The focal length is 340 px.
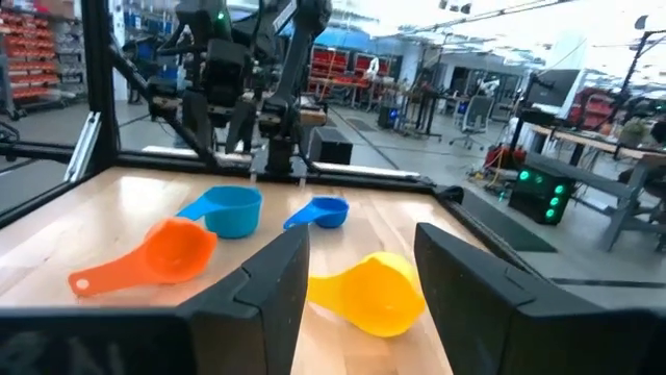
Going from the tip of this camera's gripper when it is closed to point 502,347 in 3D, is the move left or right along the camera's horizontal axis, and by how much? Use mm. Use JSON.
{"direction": "right", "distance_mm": 22}

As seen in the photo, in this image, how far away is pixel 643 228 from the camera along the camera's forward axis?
10.625ft

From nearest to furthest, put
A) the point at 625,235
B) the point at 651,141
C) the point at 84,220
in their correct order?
the point at 84,220 < the point at 651,141 < the point at 625,235

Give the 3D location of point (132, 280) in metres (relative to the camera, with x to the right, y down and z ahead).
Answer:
(-0.213, 0.100, 0.359)

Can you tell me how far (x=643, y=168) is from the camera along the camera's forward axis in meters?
2.930

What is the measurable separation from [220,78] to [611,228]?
12.905ft

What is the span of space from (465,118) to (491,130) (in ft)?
1.566

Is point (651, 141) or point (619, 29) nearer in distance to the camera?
point (651, 141)

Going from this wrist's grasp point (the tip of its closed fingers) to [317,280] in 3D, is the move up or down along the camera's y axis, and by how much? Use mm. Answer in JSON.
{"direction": "down", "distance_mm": 84}

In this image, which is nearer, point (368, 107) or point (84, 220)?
point (84, 220)

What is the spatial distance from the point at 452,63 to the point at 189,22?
550.4 cm

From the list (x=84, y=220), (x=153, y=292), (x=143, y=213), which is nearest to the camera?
(x=153, y=292)

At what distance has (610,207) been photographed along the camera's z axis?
11.618ft

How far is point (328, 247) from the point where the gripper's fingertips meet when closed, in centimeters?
41.6

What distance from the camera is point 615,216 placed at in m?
3.158

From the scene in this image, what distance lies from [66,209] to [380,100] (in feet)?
17.602

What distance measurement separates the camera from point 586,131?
10.591 ft

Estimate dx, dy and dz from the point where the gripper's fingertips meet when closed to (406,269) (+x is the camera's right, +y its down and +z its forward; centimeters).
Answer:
(6.6, 6.5, 23.7)

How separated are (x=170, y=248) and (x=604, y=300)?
2766mm

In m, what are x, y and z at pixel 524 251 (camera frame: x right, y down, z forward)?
(1.573, 0.524, 2.738)

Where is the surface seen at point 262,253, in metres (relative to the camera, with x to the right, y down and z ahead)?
(-0.017, 0.016, 0.082)

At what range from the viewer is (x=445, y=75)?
5.351 m

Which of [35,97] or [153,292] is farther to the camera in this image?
[35,97]

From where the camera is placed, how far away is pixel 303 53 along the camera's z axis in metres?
0.698

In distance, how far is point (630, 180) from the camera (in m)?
3.048

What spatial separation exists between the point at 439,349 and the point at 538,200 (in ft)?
12.253

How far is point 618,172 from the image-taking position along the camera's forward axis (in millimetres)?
3585
